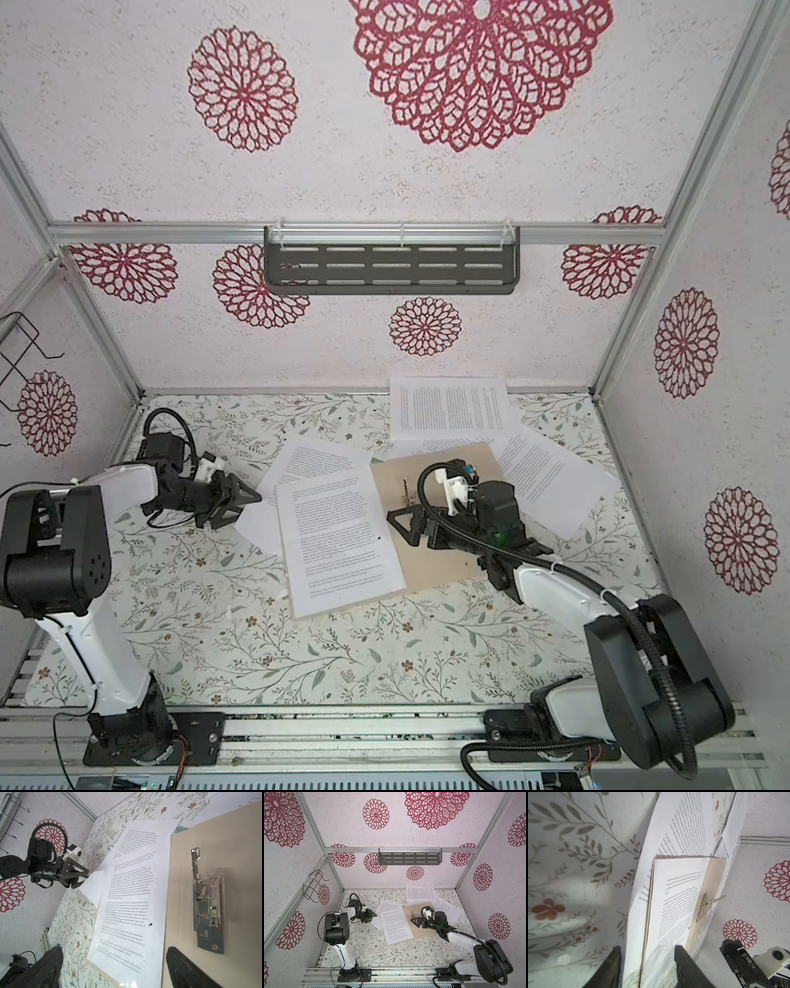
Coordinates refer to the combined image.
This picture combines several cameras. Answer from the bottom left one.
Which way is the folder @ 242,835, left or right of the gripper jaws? right
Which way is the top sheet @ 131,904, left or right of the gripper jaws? right
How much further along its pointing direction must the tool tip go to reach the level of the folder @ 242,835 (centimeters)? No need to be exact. about 11 centimeters
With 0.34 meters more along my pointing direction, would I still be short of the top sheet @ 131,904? no
